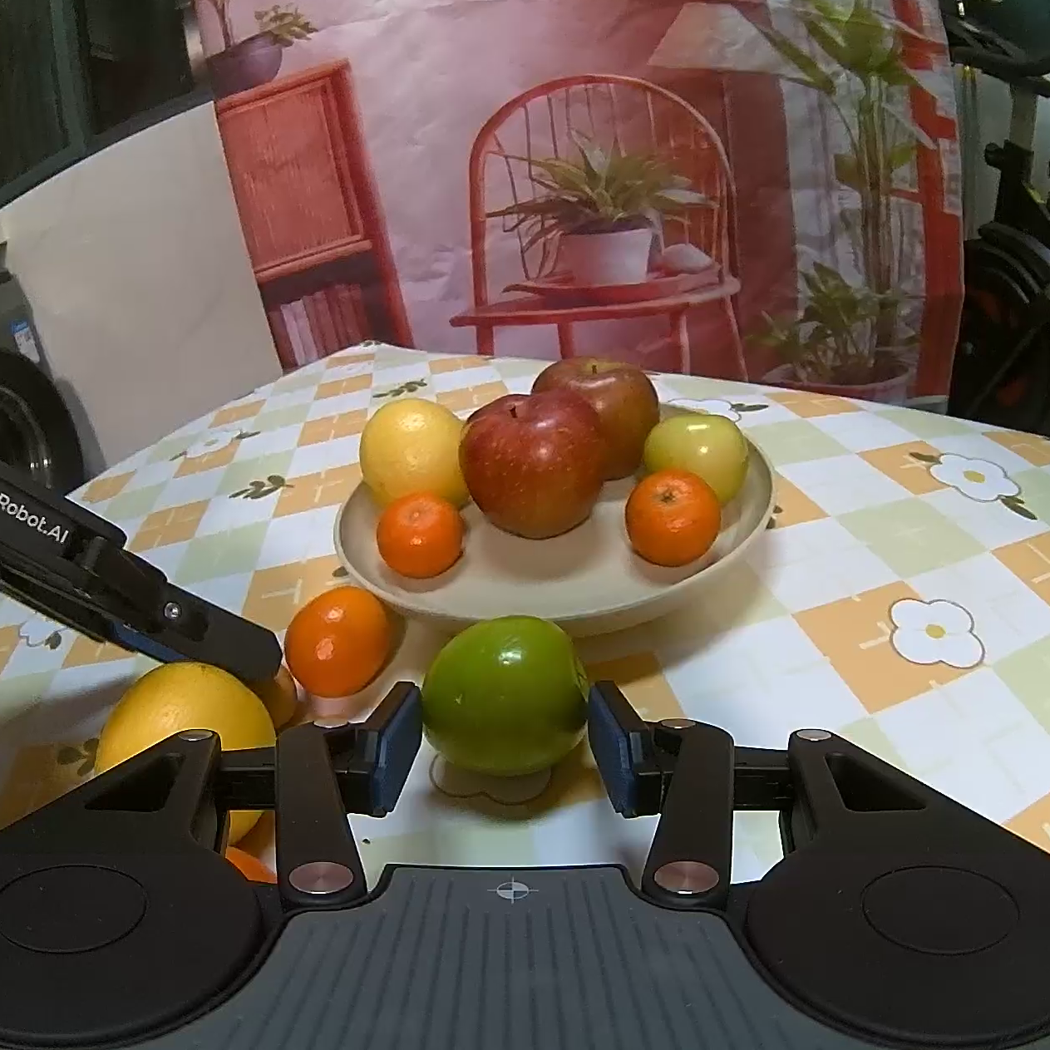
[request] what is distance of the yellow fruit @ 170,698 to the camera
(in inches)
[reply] Approximately 5.8 in.
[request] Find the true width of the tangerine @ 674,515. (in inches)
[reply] Approximately 1.5 in.
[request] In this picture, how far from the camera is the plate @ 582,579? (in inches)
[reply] Approximately 9.7 in.
